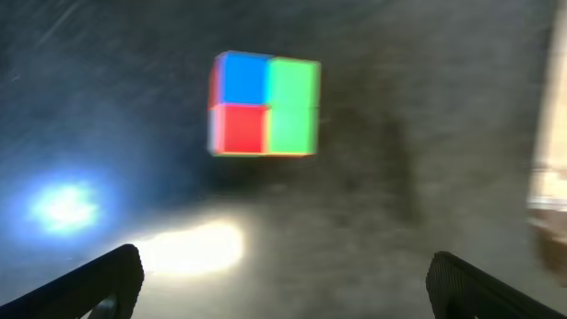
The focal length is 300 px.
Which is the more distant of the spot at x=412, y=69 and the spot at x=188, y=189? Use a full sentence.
From the camera's viewpoint, the farther of the spot at x=412, y=69 and the spot at x=188, y=189 is the spot at x=412, y=69.
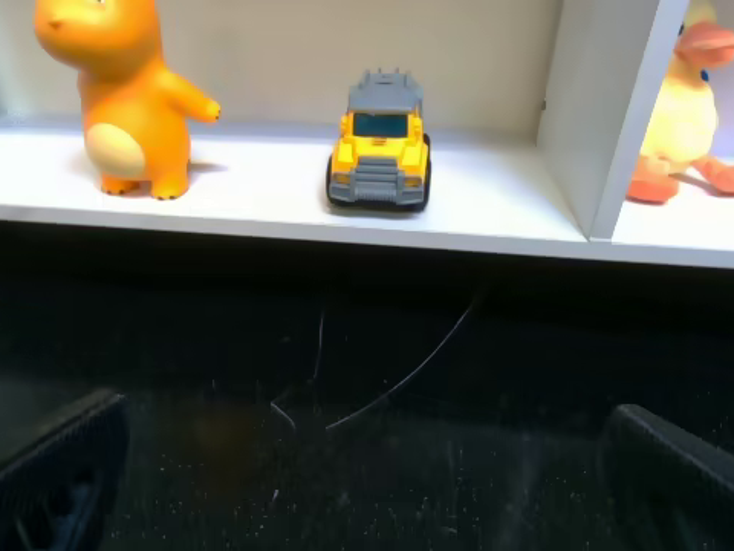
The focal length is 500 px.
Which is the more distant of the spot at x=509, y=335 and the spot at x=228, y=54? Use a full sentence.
From the camera's viewpoint, the farther of the spot at x=509, y=335 and the spot at x=228, y=54 is the spot at x=228, y=54.
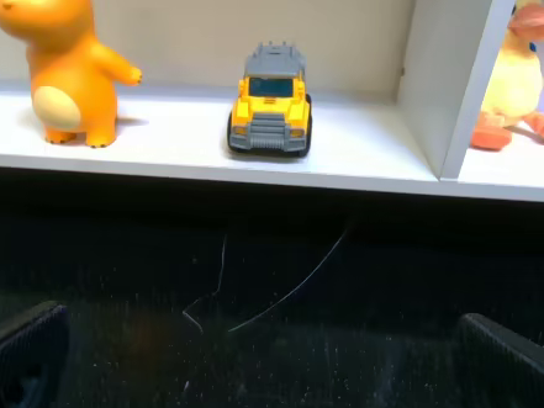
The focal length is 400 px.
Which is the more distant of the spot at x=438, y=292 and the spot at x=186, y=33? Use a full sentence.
From the camera's viewpoint, the farther of the spot at x=438, y=292 and the spot at x=186, y=33 is the spot at x=186, y=33.
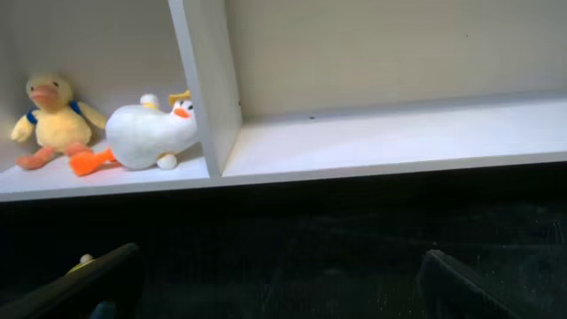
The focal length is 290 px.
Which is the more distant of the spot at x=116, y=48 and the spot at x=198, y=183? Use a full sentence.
From the camera's viewpoint, the farther of the spot at x=116, y=48 and the spot at x=198, y=183 is the spot at x=116, y=48.
